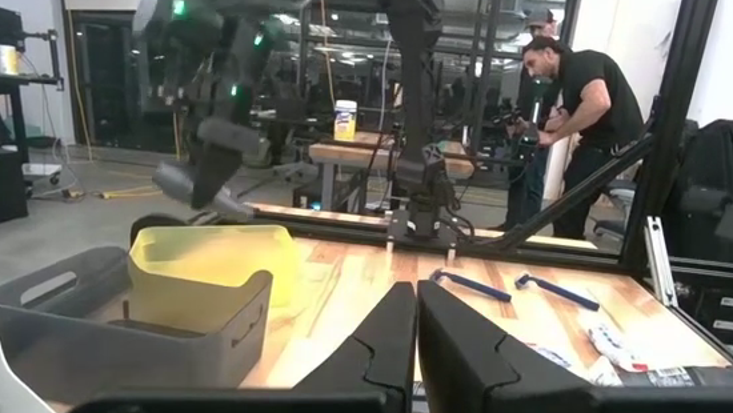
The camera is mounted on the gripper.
The camera is separated from pixel 109,117 by 4.6 m.
The real-world distance between pixel 92,117 and pixel 97,127 is approximately 0.1 m.
Looking through the camera, pixel 97,127 is about 4.7 m away.
The camera is separated from pixel 201,149 by 0.4 m.
How much farther pixel 728,128 is than pixel 693,263 from the camera: 0.8 m.
The z-distance from the camera to pixel 92,117 is 4.6 m.
